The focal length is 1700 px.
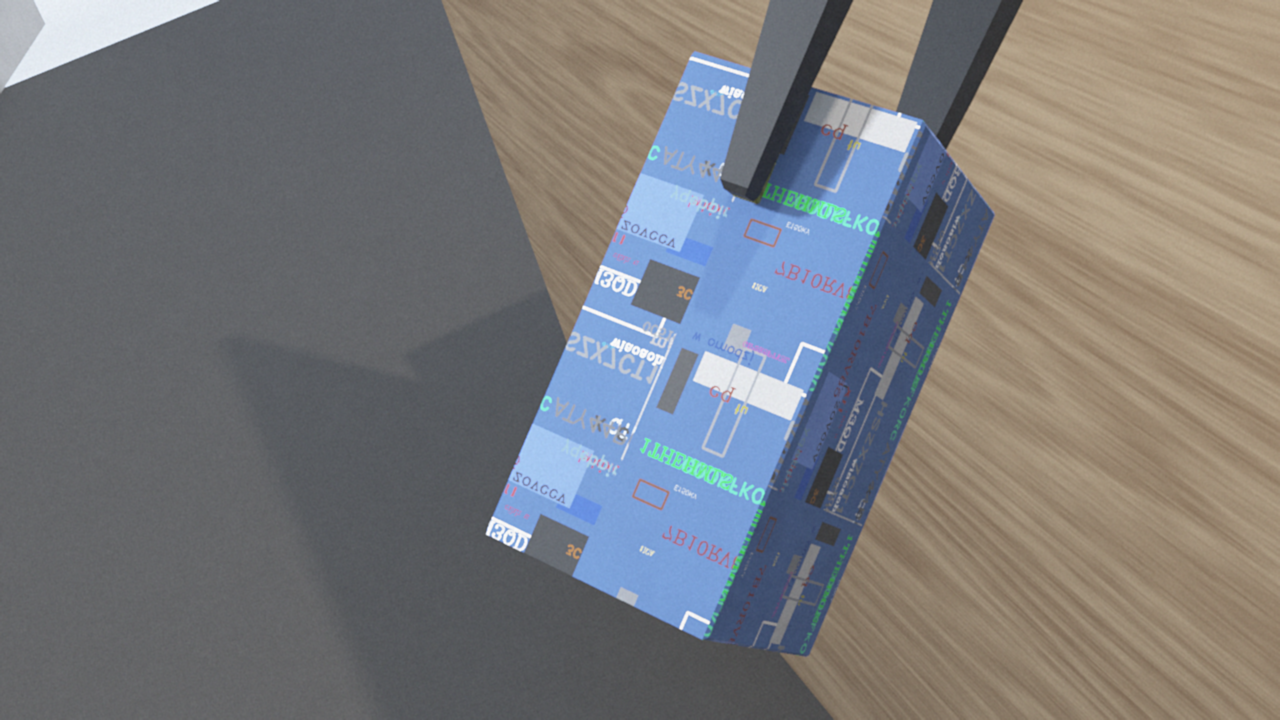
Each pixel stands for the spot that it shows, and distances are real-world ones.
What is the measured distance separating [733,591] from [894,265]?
0.083 m

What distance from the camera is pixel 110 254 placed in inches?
136.29

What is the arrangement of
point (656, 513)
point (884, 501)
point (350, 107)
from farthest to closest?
point (350, 107) > point (884, 501) > point (656, 513)

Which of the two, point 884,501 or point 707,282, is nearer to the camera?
point 707,282

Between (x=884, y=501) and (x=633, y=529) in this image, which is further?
(x=884, y=501)

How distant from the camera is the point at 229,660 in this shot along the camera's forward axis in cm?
216.2

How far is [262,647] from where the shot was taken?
2.166m

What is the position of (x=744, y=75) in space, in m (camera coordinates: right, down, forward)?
(0.024, -0.066, 0.393)

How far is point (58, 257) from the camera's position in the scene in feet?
11.588

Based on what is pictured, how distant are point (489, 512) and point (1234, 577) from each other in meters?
1.549

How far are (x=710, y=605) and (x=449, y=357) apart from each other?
2327 millimetres

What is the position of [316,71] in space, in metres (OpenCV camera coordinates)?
(-0.777, -0.693, 4.078)

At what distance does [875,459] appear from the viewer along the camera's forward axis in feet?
1.381

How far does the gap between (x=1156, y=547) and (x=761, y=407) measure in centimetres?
56.0

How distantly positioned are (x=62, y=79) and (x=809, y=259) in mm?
4644

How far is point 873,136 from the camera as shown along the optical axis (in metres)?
0.376

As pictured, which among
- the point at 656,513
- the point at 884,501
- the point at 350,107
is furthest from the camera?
the point at 350,107

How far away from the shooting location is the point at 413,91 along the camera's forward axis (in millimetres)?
3761

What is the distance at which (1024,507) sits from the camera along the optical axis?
101.6cm

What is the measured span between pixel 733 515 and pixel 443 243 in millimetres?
2706

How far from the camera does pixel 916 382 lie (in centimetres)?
42.7

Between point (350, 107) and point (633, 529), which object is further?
point (350, 107)

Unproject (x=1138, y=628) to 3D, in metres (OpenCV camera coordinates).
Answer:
(0.276, 0.149, 0.939)
